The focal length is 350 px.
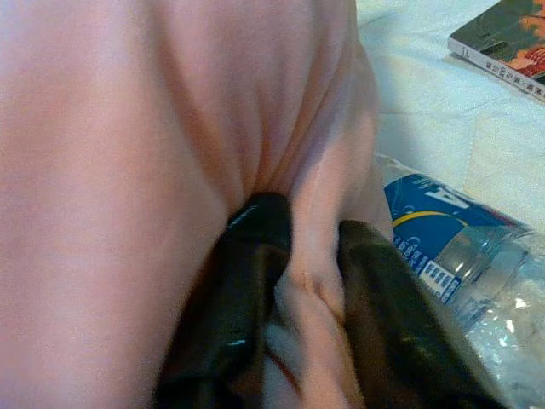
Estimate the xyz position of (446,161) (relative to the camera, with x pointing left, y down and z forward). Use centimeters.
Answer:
(-10.2, -2.3, 20.2)

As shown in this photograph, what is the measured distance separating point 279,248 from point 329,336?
0.069 feet

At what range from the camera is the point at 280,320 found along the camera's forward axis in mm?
72

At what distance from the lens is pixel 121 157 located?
0.183ft

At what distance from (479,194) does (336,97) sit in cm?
12.9

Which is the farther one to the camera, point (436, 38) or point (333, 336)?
point (436, 38)

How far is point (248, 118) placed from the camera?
74mm

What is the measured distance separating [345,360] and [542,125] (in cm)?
19.4

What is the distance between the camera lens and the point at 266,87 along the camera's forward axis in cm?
7.5

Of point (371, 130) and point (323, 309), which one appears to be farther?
point (371, 130)

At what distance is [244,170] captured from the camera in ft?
0.263

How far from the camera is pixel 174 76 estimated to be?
0.061 m

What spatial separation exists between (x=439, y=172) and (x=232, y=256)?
0.170m

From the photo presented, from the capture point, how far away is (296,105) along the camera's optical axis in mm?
83

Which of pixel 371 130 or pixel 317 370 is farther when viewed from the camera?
pixel 371 130

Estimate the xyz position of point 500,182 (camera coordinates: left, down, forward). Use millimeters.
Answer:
(-120, -10, 181)

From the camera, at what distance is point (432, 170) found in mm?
202

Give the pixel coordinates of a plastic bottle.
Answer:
(460, 256)
